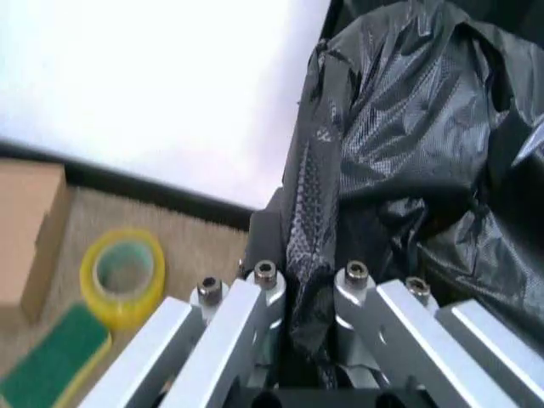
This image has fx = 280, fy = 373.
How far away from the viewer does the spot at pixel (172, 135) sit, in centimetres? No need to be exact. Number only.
45
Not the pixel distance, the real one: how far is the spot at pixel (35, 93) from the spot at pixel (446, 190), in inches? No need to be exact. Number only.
21
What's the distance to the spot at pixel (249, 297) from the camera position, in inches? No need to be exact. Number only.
3
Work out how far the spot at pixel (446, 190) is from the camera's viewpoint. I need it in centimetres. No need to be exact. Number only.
15
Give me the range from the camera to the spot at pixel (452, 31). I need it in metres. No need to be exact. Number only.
0.14
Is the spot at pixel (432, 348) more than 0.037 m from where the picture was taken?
Yes
